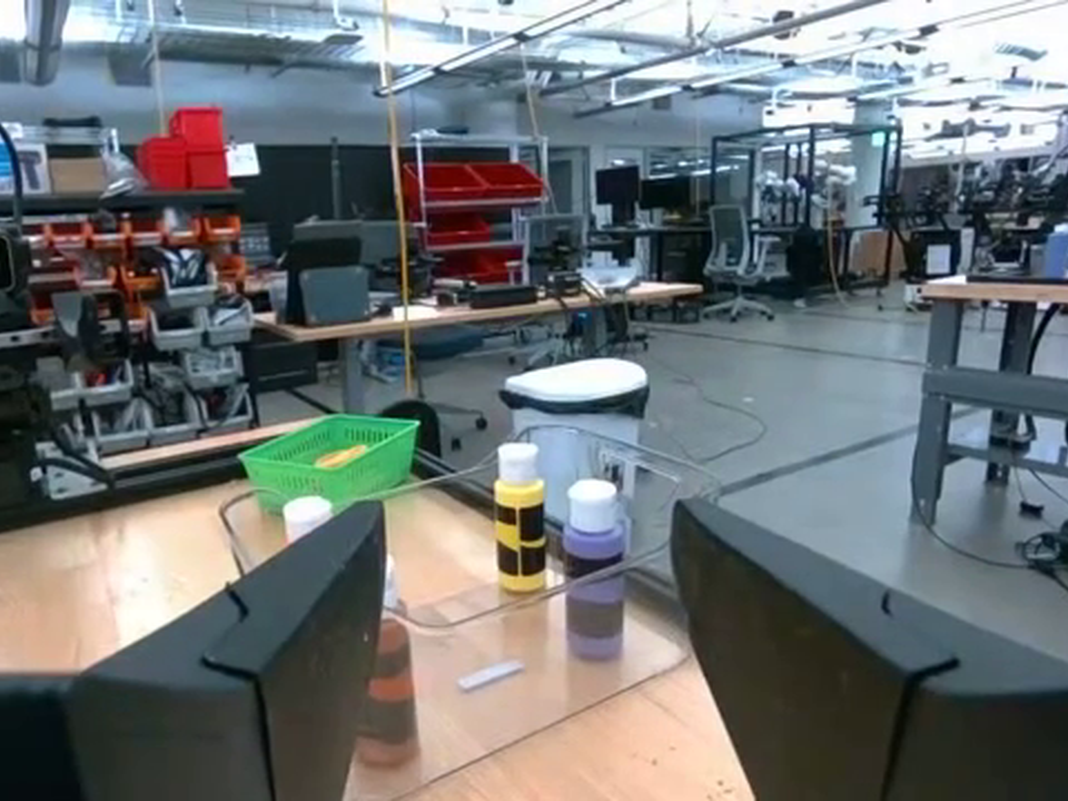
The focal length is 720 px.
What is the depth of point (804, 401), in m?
3.926
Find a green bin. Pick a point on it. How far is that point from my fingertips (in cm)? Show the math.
Where the fingertips would meet: at (528, 527), depth ≈ 10.9 cm
Green bin: at (325, 477), depth ≈ 62.0 cm
Ahead = object depth - fingertip depth = 62.0 - 10.9 = 51.1 cm
Right of the fingertips ≈ -12.4 cm
Down from the fingertips ≈ 4.4 cm
Straight-line distance = √(ahead² + right² + down²) = √(51.1² + (-12.4)² + 4.4²) = 52.8 cm
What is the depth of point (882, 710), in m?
0.062
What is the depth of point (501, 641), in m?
0.447
